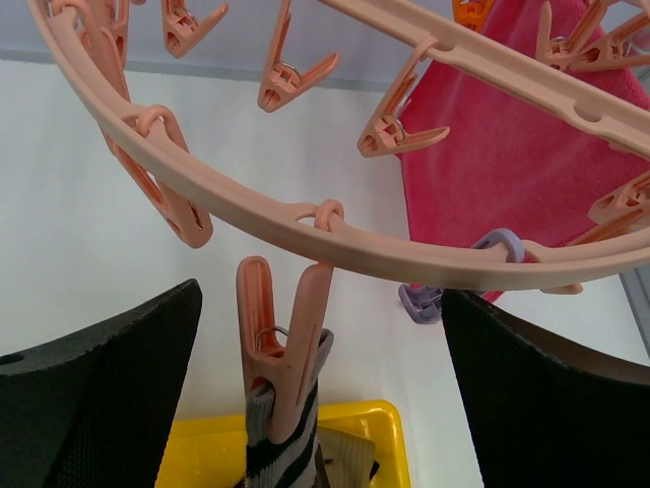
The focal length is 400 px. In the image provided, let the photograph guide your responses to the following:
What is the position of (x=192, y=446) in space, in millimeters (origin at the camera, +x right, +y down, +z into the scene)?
(-127, 193, 375)

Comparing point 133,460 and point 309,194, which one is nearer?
point 133,460

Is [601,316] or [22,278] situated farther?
[601,316]

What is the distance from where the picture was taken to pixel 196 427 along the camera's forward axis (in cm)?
33.3

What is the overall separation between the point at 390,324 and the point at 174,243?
26.5 cm

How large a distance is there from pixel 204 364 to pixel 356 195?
0.274 meters

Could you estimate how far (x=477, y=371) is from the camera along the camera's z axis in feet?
0.374

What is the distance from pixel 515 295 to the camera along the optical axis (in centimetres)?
50.6

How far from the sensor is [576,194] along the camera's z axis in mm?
280

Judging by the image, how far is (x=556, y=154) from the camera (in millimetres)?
306

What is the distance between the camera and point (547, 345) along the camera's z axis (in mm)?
89

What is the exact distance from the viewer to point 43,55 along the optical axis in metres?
0.519

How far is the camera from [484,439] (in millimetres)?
109

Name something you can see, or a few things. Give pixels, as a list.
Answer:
- grey-and-black striped sock [289, 463]

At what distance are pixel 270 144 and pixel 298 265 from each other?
0.565ft

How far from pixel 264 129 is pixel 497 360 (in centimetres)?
48.8

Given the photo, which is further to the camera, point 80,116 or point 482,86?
point 80,116

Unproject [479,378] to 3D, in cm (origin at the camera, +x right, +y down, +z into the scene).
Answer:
(4.4, 3.8, 11.2)
